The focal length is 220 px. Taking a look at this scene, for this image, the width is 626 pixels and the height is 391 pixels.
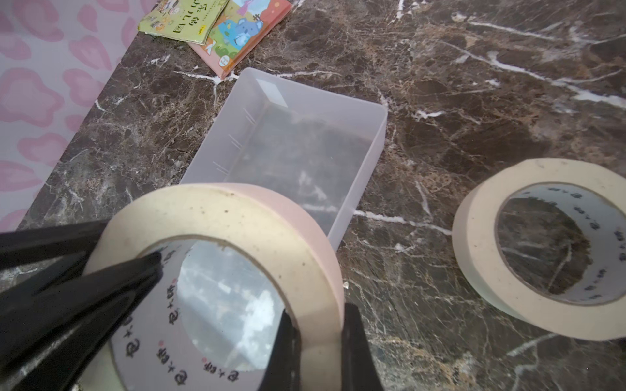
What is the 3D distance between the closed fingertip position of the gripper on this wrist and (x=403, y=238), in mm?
150

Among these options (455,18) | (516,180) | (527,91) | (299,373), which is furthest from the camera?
(455,18)

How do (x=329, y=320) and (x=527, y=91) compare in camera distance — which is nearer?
(x=329, y=320)

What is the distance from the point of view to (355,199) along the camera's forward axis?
0.708ft

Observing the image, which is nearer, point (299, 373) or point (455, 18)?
point (299, 373)

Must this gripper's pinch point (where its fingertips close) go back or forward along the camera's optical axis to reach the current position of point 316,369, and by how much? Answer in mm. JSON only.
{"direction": "back", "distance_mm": 20}

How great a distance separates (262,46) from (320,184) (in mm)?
233

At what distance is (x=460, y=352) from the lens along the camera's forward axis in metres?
0.181

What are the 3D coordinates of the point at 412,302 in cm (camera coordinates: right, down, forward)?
(9.3, 9.0, 19.9)

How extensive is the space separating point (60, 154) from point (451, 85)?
67.4cm

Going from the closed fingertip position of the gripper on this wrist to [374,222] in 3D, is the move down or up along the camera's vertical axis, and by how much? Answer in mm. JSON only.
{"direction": "up", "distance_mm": 26}

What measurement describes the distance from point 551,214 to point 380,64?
222 millimetres

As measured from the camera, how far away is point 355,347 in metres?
0.068

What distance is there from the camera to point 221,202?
0.251 ft

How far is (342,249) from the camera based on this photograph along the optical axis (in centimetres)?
22.6

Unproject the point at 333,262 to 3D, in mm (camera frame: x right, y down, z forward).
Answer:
(9, 25, 88)

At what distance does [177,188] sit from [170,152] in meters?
0.300

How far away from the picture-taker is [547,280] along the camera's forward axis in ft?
0.586

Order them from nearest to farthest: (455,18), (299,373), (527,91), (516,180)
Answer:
1. (299,373)
2. (516,180)
3. (527,91)
4. (455,18)

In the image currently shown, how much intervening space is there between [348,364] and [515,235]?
0.213m

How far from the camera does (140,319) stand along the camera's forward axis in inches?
3.81

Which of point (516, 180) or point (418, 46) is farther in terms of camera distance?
point (418, 46)

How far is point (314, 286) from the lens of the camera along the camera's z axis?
7.4 centimetres

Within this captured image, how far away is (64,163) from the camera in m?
0.386

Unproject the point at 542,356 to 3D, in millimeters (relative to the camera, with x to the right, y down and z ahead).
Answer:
(179, 116, 168)

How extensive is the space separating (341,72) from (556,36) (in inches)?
8.65

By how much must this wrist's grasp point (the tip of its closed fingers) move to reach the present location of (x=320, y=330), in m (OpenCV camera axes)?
(0.003, -0.008, -0.021)
